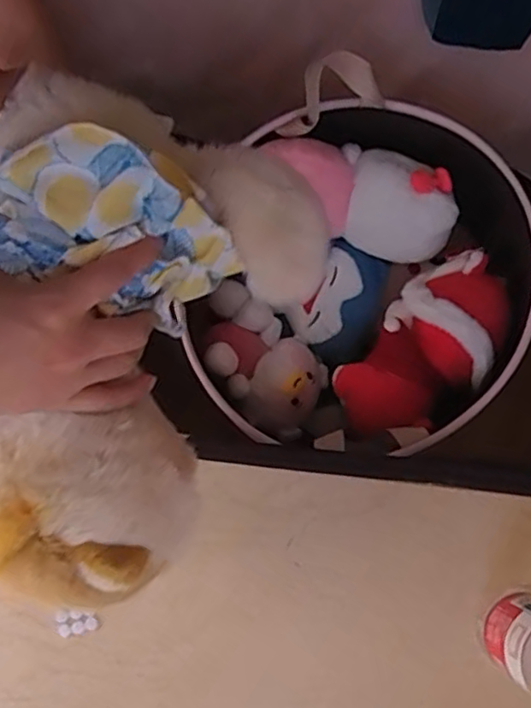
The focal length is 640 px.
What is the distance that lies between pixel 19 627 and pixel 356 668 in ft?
0.897

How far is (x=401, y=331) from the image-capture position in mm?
636

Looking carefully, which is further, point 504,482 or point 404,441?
point 404,441

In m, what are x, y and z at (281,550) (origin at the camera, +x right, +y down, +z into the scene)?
(0.014, 0.162, 0.521)

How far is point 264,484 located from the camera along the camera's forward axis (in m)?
0.531

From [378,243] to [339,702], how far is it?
44.8 cm

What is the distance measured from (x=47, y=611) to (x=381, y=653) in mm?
271

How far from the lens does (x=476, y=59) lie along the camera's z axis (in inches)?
29.73

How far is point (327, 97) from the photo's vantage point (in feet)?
2.084

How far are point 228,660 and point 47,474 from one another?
0.262 meters

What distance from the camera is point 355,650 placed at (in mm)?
494

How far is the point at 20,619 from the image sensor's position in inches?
20.56

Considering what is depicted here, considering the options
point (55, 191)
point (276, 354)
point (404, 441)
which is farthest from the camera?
point (276, 354)

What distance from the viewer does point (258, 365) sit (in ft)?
2.287

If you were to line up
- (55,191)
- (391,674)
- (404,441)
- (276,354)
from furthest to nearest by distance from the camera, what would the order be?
(276,354) > (404,441) > (391,674) > (55,191)

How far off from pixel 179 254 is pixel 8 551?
18.3cm

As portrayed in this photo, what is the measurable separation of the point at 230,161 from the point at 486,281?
36.5 cm

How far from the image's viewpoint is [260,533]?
20.65 inches

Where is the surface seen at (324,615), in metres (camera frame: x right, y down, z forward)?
(0.048, 0.211, 0.505)

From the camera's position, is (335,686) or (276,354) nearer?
(335,686)

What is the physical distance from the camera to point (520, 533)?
0.501m

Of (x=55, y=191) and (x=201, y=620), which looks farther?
(x=201, y=620)

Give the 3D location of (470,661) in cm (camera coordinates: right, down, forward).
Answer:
(16.0, 23.9, 47.9)
